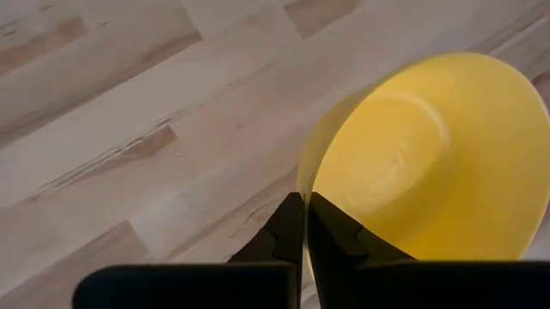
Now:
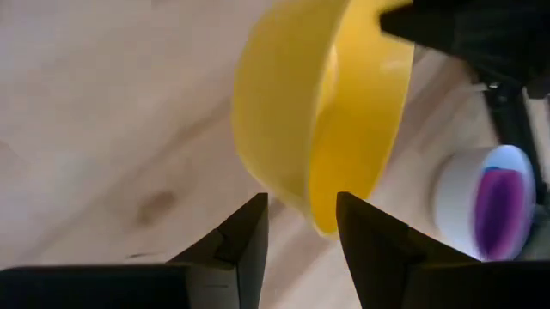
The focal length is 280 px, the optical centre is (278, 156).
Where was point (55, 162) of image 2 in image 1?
[209, 165]
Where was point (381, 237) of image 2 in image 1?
on the gripper
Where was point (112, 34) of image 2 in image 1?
[263, 61]
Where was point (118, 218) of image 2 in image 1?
[249, 221]
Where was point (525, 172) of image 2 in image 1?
out of view
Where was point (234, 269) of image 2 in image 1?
on the gripper
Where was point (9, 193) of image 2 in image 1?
[177, 186]
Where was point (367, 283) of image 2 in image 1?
on the gripper
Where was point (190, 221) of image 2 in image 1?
hidden
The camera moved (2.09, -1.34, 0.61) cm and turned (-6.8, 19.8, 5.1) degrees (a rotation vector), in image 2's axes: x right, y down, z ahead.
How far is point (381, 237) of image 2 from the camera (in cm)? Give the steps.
Match in image 1: it moves with the camera, so can't triangulate
Estimated depth ~ 6.9 cm
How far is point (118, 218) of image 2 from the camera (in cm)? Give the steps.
Match in image 1: (249, 221)
Lens distortion: small
Without the rotation = (249, 221) rotated by (6.8, -19.8, -5.1) degrees = (150, 198)
Disparity in x = 150 - 118 = 32 px
Pixels from centre = 150 - 278 = -128 px
Depth = (focal length * move right - pixels from centre * move ahead) / disparity = (280 * 2.09 - (-128) * 0.61) / 32 = (585.2 - (-78.08)) / 32 = 663.28 / 32 = 20.7 cm
